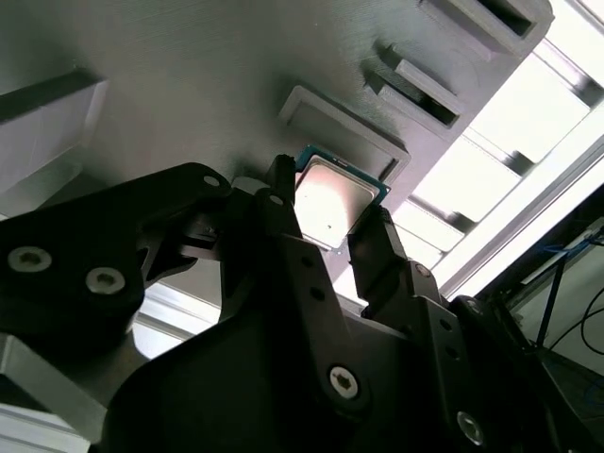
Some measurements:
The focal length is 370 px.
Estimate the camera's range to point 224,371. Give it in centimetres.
about 6.3 cm
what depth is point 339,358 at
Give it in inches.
about 2.6 in
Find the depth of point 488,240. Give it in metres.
about 0.205 m
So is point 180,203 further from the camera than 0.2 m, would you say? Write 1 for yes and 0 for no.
0
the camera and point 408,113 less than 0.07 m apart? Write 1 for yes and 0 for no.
0
